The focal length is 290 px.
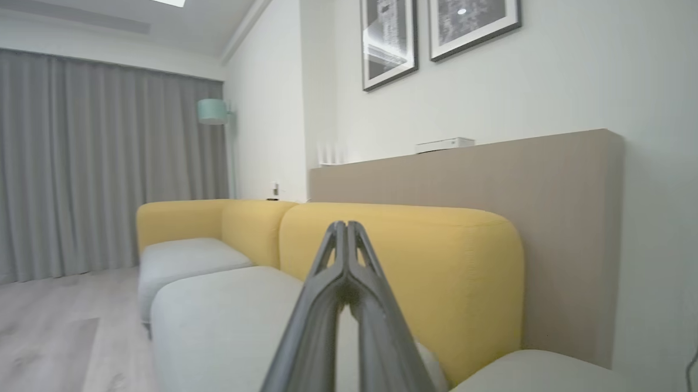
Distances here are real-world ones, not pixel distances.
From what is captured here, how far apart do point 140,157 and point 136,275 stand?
47.66 inches

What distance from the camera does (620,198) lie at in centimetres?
86.1

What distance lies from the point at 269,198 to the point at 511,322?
190.3 centimetres

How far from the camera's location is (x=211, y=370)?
602mm

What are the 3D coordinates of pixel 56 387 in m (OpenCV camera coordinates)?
(-1.145, 0.747, 0.993)

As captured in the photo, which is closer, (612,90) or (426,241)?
(426,241)

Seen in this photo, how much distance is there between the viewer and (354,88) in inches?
75.29

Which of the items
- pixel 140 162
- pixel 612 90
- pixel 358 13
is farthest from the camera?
pixel 140 162

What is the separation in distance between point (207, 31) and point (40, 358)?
113.21 inches

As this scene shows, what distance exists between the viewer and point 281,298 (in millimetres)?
995

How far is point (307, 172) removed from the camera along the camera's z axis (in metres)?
1.898

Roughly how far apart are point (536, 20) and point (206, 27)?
2.839m

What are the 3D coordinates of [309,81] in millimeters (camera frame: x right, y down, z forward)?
(-257, -756, 1926)

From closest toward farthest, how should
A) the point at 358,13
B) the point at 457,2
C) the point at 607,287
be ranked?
the point at 607,287 < the point at 457,2 < the point at 358,13

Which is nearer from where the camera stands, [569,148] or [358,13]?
[569,148]

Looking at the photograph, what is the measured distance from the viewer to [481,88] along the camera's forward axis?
4.066 ft

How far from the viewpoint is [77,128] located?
2.560m

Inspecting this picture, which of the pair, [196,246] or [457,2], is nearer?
[457,2]

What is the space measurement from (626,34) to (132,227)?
3.716m

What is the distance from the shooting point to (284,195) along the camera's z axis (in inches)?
85.85

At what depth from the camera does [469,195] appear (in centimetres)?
101.3

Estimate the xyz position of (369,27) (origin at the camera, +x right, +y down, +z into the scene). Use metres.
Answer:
(0.121, -1.006, 1.741)

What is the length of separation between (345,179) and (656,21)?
1281 millimetres
